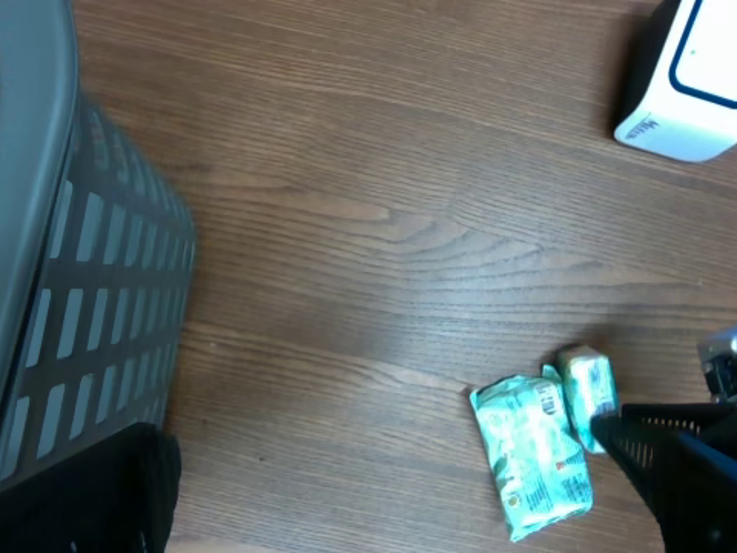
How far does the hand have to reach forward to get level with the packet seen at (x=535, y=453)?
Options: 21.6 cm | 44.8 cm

21.6 cm

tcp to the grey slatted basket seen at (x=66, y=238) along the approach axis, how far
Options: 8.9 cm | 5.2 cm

8.9 cm

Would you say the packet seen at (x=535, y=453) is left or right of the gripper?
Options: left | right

right

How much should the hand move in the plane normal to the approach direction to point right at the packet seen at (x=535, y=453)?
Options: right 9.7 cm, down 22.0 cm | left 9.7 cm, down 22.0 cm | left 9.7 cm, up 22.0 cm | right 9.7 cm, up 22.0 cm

right 9.7 cm, down 22.0 cm

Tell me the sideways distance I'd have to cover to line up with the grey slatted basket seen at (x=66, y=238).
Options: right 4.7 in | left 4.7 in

left 4.7 in

